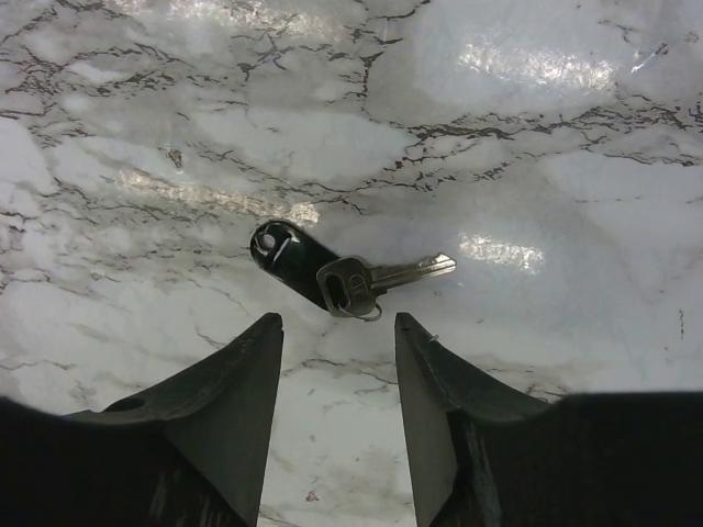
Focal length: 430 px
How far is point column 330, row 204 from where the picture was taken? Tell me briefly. Depth: 6.3in.
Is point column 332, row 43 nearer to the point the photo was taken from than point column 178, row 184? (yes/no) Yes
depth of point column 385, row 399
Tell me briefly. About 7.7in from the camera.
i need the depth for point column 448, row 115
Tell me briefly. Maybe 5.6in.
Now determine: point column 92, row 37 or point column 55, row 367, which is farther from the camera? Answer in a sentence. The farther one is point column 55, row 367.
